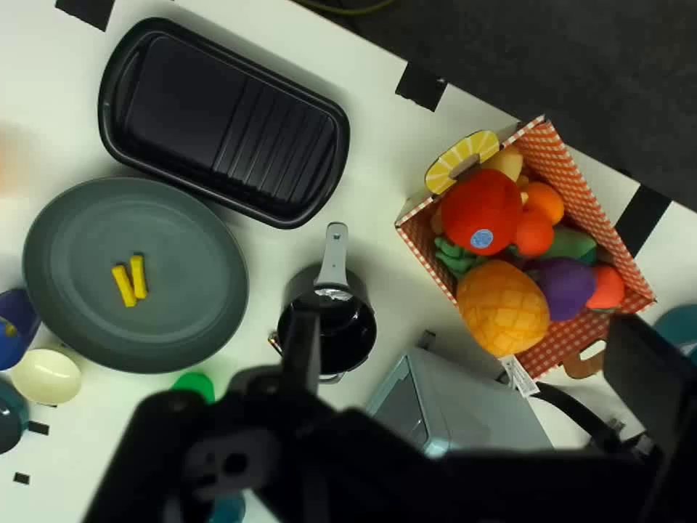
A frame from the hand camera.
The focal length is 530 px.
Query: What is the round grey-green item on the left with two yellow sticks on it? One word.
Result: Plate
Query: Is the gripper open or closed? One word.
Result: Open
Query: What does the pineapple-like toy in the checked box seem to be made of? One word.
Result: Fabric
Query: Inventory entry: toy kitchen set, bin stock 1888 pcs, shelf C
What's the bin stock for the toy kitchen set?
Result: The bin stock for the toy kitchen set is 1888 pcs.
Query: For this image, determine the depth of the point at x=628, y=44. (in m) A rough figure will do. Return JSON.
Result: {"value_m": 1.32}
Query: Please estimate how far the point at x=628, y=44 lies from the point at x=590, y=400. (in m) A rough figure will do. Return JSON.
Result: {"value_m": 1.00}
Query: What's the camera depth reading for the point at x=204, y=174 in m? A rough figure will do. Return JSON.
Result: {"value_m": 0.59}
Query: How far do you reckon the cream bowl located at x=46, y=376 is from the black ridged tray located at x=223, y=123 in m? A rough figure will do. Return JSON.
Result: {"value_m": 0.39}
